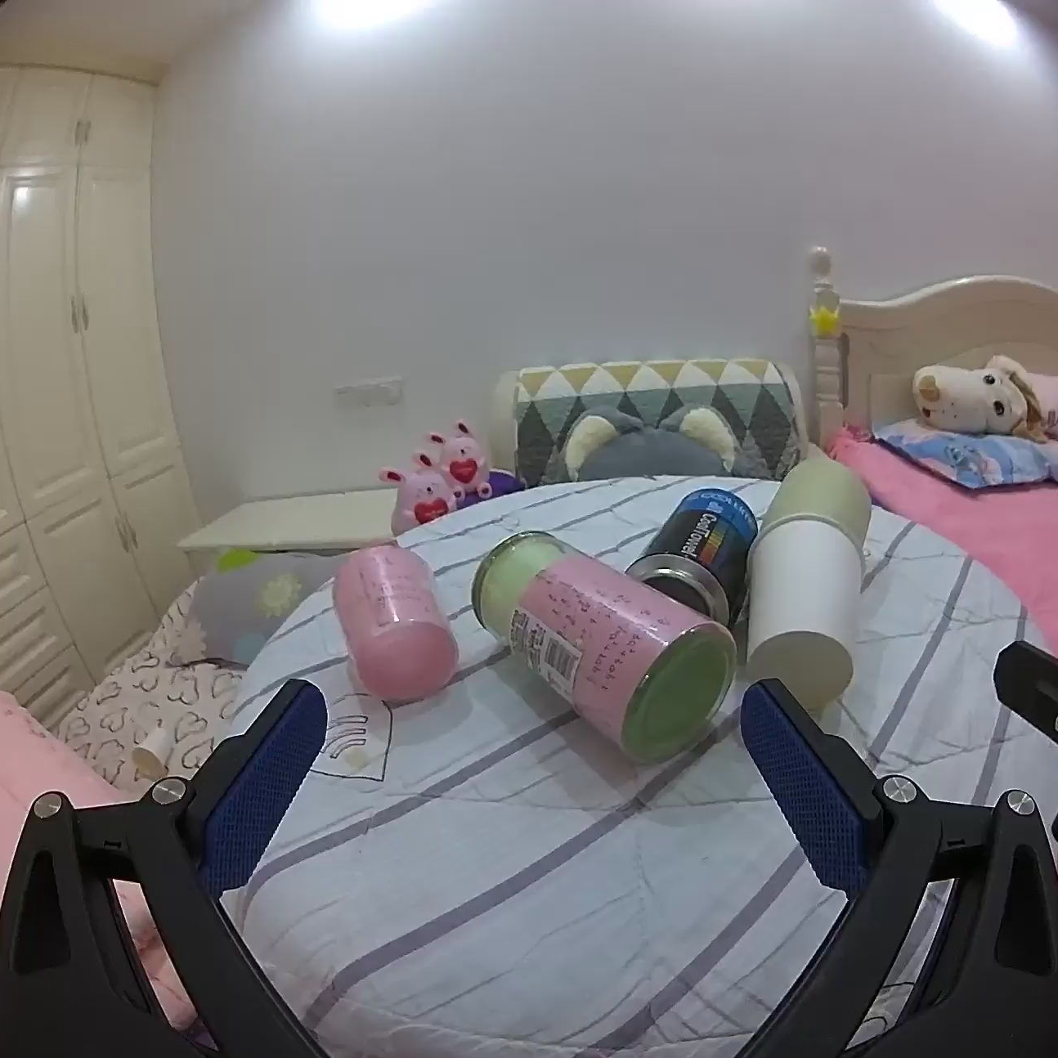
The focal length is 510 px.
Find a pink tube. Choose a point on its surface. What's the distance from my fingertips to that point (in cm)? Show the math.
Where the fingertips would meet: at (529, 668), depth ≈ 13.1 cm
Pink tube: at (395, 620), depth ≈ 23.5 cm
Forward = object depth − fingertip depth = 23.5 − 13.1 = 10.4 cm
Right of the fingertips ≈ -6.5 cm
Down from the fingertips ≈ 0.6 cm
Total distance = √(forward² + right² + down²) = √(10.4² + (-6.5)² + 0.6²) = 12.3 cm
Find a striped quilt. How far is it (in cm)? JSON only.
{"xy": [541, 858], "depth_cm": 15.8}
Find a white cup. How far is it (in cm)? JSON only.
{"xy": [802, 605], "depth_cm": 20.4}
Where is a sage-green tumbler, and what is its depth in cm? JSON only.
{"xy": [827, 490], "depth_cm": 29.2}
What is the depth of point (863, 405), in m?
1.10
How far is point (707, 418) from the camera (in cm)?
99.3
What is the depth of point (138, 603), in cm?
143.1
